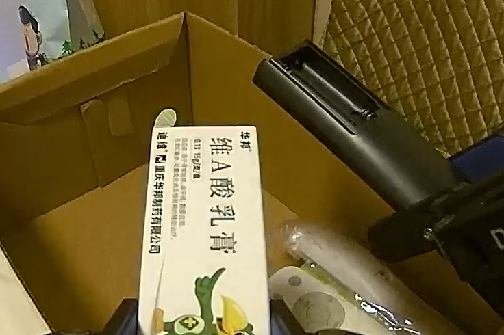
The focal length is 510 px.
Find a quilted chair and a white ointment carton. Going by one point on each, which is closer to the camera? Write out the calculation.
Quilted chair: pixel (458, 4), depth ~ 62.0 cm
White ointment carton: pixel (205, 257), depth ~ 15.0 cm
Compare the depths: 15.0 < 62.0
Closer: white ointment carton
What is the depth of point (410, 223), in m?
0.175
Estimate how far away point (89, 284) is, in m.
0.364
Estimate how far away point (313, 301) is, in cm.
29.7
